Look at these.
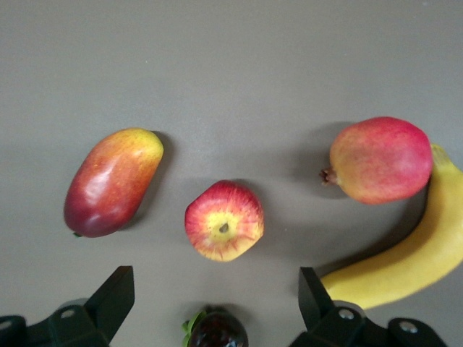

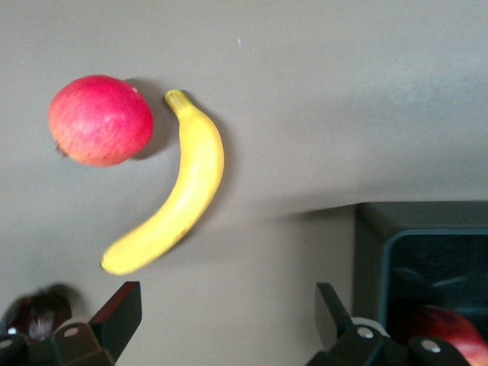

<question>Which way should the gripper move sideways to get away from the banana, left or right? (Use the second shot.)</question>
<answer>right</answer>
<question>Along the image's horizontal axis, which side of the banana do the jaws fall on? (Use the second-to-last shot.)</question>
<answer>left</answer>
